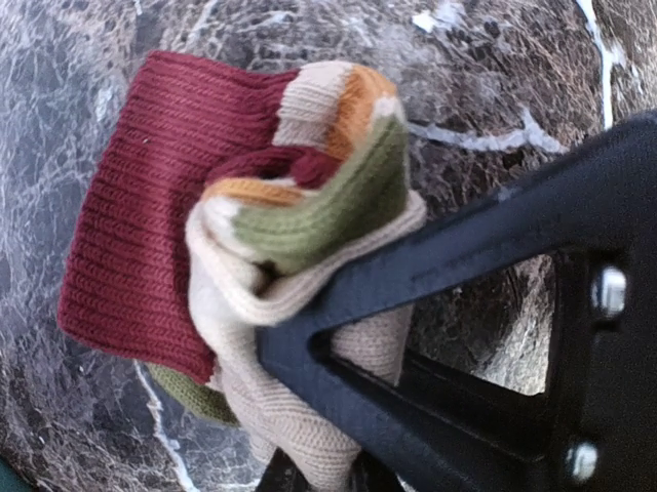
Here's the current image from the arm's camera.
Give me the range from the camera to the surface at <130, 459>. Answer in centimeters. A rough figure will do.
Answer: The surface at <130, 459> sits about 10 cm away.
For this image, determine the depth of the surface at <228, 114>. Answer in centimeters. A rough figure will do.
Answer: It's about 7 cm away.
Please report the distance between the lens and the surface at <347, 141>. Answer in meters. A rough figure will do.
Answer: Roughly 0.07 m from the viewpoint.
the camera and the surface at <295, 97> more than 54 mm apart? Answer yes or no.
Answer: Yes
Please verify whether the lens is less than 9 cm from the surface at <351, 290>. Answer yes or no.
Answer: Yes
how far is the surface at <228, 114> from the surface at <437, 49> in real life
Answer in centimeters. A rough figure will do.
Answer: Best guess: 6 cm.
